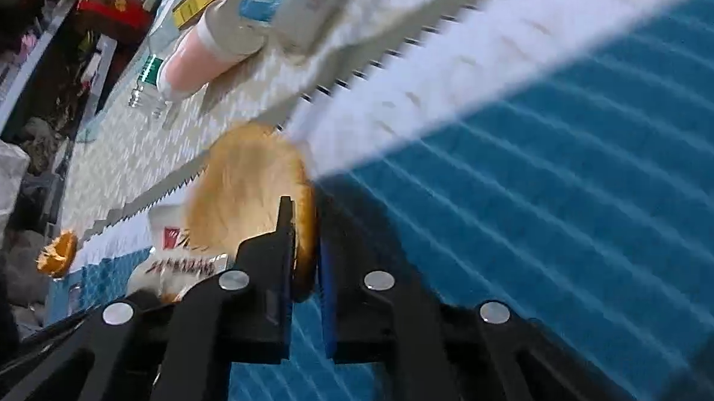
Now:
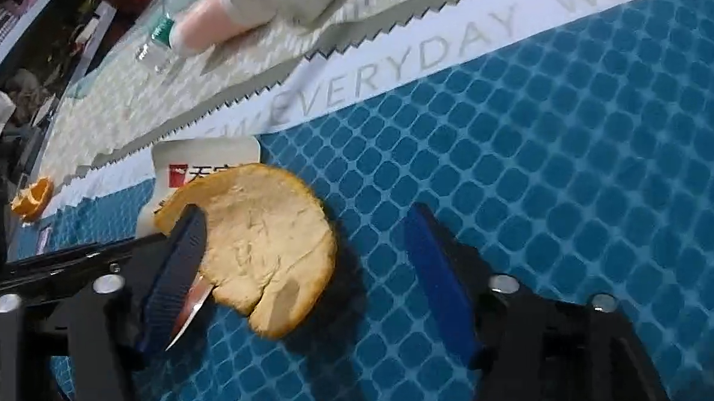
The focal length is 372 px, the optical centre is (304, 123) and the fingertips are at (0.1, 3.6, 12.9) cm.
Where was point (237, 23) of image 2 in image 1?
[223, 60]
